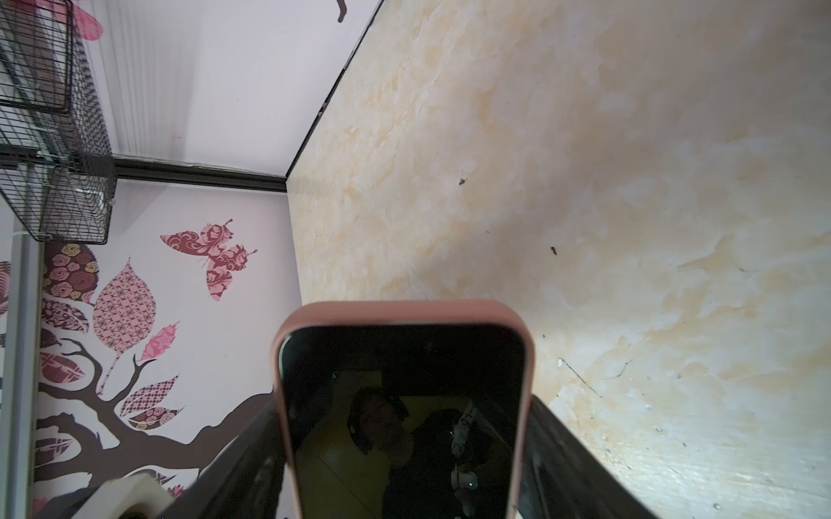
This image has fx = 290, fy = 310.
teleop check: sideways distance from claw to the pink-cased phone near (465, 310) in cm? Right by 1.5 cm
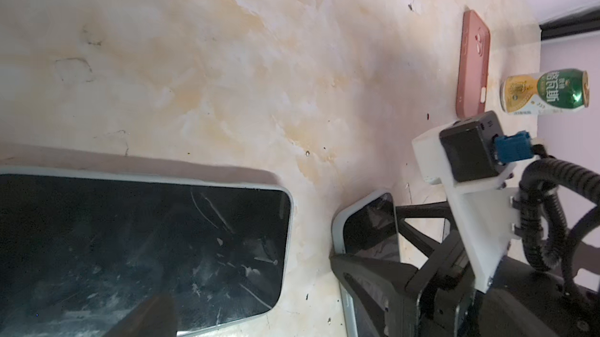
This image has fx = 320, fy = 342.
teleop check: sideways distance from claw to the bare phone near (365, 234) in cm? Right by 3.3 cm
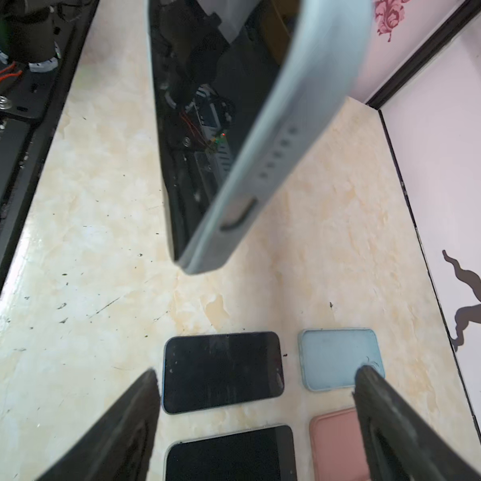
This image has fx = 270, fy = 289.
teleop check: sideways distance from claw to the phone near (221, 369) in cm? Left by 4.5 cm
